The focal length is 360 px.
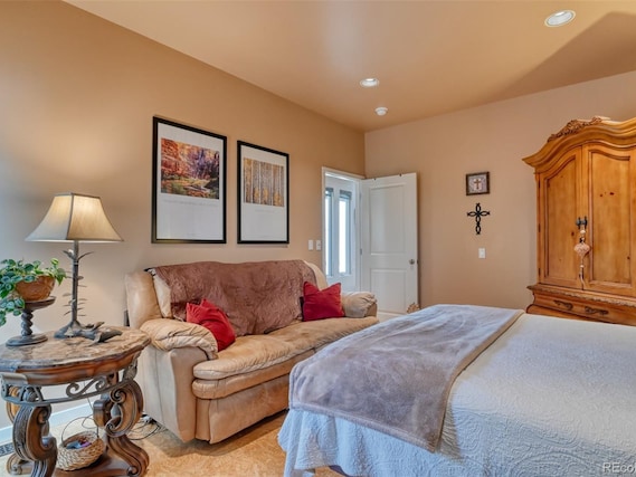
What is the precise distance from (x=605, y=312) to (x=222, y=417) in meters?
2.73

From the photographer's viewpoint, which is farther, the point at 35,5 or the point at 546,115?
the point at 546,115

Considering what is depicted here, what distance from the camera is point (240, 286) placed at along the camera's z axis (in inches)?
113

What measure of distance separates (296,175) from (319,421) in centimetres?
303

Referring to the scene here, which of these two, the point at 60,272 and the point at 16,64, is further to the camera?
the point at 16,64

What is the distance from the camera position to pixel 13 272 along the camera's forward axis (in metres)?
1.62

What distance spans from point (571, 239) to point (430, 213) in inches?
67.2

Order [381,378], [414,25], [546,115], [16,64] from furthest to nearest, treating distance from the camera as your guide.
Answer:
[546,115] → [414,25] → [16,64] → [381,378]

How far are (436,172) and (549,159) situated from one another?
1409 millimetres

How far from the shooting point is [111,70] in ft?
8.26

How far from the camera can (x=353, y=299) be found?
331 cm

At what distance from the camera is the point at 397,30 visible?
2.58 meters

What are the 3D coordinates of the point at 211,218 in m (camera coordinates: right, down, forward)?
(-0.93, -0.18, 3.11)

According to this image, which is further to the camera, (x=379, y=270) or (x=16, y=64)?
(x=379, y=270)

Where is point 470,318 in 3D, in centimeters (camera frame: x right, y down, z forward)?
(86, 46, 202)

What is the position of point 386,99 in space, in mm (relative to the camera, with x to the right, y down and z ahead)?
(739, -1503, 3867)

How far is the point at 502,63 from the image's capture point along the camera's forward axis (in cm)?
308

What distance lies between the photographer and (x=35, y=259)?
2.18 m

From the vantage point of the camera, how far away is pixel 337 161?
4.57 m

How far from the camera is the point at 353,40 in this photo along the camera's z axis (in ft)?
8.89

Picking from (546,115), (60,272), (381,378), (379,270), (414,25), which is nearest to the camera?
(381,378)

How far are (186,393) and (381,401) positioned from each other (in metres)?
1.23

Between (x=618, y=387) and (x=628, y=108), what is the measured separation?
131 inches
